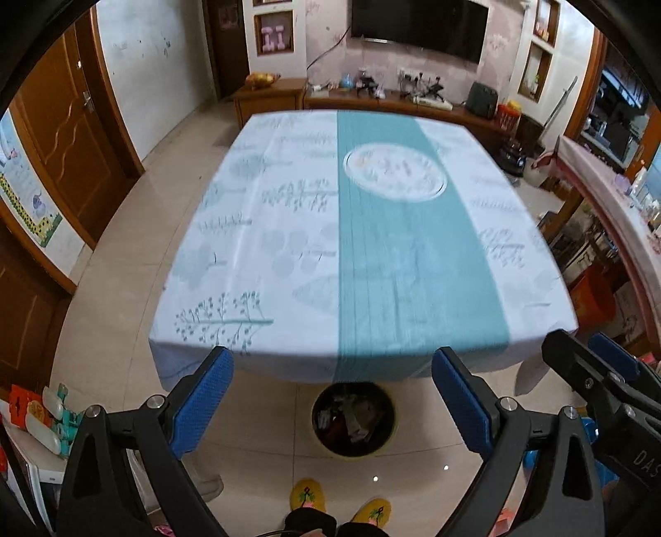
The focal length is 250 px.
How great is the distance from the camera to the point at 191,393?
73mm

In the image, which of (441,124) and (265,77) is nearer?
(441,124)

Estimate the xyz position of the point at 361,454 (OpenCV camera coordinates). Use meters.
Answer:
(0.083, 0.453, 0.542)

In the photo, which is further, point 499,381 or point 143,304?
point 143,304

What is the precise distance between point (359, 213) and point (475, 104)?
210.6 centimetres

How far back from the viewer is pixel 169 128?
1.93 metres

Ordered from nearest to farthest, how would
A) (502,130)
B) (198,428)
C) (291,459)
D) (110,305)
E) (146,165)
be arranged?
1. (198,428)
2. (291,459)
3. (110,305)
4. (502,130)
5. (146,165)

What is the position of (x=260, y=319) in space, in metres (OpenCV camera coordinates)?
(-0.078, 0.046, 0.281)

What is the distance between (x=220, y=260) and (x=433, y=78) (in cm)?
227.7

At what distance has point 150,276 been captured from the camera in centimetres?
109.1

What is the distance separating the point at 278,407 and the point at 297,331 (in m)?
0.67

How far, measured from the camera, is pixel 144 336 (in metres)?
0.92

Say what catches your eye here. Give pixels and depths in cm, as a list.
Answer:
- bench (289, 231): 35.2 cm
- bin (353, 419): 64.9 cm

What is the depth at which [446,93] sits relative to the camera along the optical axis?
1600 millimetres

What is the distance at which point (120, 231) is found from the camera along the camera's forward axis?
127.8cm

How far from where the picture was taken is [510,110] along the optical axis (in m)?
1.33

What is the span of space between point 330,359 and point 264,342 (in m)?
0.07

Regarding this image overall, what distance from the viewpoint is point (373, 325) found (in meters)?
0.28
